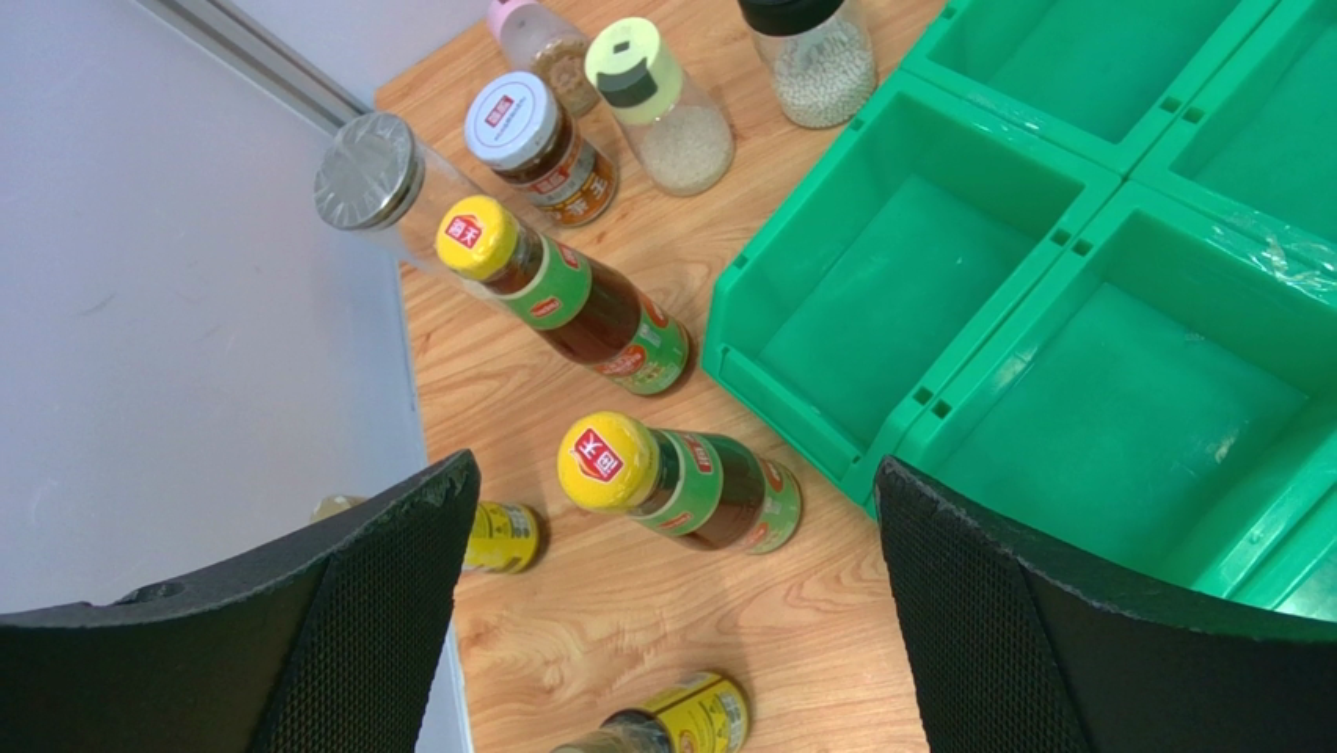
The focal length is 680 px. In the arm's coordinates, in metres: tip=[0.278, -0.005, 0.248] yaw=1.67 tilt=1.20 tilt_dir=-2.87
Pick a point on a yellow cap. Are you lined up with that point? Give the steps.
Yellow cap: at (611, 451)
Where the gripper would land if it went straight down: (860, 535)
Error right in the picture ~ -0.046 m
Error up in the picture ~ 0.016 m
Picture right, in the arm's axes = (cos(yaw), sin(yaw)) = (cos(1.67), sin(1.67)) = (-0.099, 0.995)
Picture up, in the arm's axes = (-sin(yaw), cos(yaw)) = (-0.995, -0.099)
Move = error right * picture right + error up * picture up = -0.046 * (-0.099, 0.995) + 0.016 * (-0.995, -0.099) = (-0.011, -0.047) m
Target = tip + move = (0.278, -0.005) + (-0.011, -0.047) = (0.267, -0.052) m
Distance to move = sqrt((-0.011)**2 + (-0.047)**2) = 0.048 m
Lined up (within 0.02 m)? 0.048 >= 0.02, so no
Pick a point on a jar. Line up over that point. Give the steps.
Jar: at (670, 118)
Where the gripper would land if it went straight down: (860, 535)
Error right in the picture ~ -0.084 m
Error up in the picture ~ 0.237 m
Picture right, in the arm's axes = (cos(yaw), sin(yaw)) = (cos(1.67), sin(1.67)) = (-0.099, 0.995)
Picture up, in the arm's axes = (-sin(yaw), cos(yaw)) = (-0.995, -0.099)
Move = error right * picture right + error up * picture up = -0.084 * (-0.099, 0.995) + 0.237 * (-0.995, -0.099) = (-0.227, -0.107) m
Target = tip + move = (0.278, -0.005) + (-0.227, -0.107) = (0.051, -0.112) m
Distance to move = sqrt((-0.227)**2 + (-0.107)**2) = 0.251 m
Lined up to begin with (within 0.02 m)? 0.251 >= 0.02, so no
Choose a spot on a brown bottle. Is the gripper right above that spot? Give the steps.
Brown bottle: at (573, 297)
Where the gripper would land if it went straight down: (860, 535)
Error right in the picture ~ -0.100 m
Error up in the picture ~ 0.099 m
Picture right, in the arm's axes = (cos(yaw), sin(yaw)) = (cos(1.67), sin(1.67)) = (-0.099, 0.995)
Picture up, in the arm's axes = (-sin(yaw), cos(yaw)) = (-0.995, -0.099)
Move = error right * picture right + error up * picture up = -0.100 * (-0.099, 0.995) + 0.099 * (-0.995, -0.099) = (-0.089, -0.109) m
Target = tip + move = (0.278, -0.005) + (-0.089, -0.109) = (0.189, -0.114) m
Distance to move = sqrt((-0.089)**2 + (-0.109)**2) = 0.141 m
Lined up (within 0.02 m)? 0.141 >= 0.02, so no
